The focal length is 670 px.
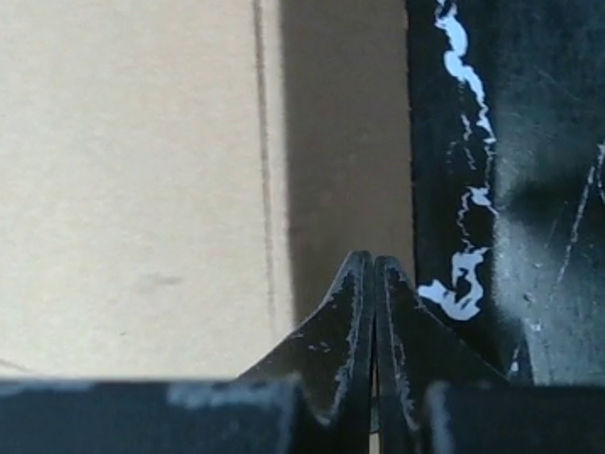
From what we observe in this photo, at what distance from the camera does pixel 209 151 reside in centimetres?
14.9

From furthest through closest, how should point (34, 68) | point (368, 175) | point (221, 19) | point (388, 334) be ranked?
1. point (34, 68)
2. point (368, 175)
3. point (221, 19)
4. point (388, 334)

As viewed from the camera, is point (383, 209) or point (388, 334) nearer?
point (388, 334)

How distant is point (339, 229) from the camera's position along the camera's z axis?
0.500ft

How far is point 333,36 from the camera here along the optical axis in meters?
0.148

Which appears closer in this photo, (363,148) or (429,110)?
(363,148)

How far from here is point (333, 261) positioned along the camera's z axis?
150 mm

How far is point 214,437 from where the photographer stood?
3.3 centimetres

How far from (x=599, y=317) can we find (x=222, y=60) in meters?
0.113

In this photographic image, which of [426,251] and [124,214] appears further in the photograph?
[426,251]

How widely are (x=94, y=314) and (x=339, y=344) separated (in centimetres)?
10.6

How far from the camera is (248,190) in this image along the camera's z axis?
14.3 cm

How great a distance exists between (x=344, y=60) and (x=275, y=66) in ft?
0.075

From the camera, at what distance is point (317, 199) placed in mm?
145

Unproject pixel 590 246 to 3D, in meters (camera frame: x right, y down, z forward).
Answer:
(0.074, 0.005, 0.164)

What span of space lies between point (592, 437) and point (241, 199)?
118 millimetres

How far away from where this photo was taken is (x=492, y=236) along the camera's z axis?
17.9cm

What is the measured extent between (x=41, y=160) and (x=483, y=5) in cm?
12.6

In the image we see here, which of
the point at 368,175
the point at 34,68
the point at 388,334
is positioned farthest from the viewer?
the point at 34,68

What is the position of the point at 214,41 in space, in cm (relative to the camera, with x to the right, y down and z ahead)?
(-1.9, -4.0, 14.4)

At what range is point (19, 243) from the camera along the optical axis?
19.8cm

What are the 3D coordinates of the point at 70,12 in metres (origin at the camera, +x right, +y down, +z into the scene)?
(-0.058, -0.054, 0.171)

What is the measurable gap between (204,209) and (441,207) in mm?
70
